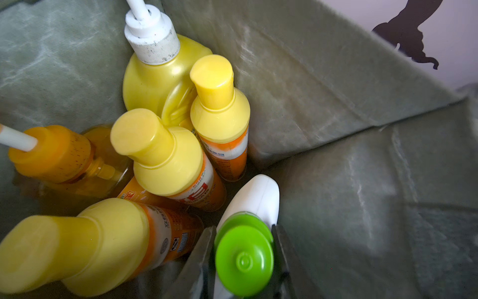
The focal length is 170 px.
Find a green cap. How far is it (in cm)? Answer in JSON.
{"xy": [243, 242], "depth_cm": 7.1}
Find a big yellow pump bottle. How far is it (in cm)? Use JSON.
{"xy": [158, 86], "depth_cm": 14.8}
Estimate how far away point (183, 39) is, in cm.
15.1
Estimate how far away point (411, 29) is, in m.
0.380
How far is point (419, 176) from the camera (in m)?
0.073
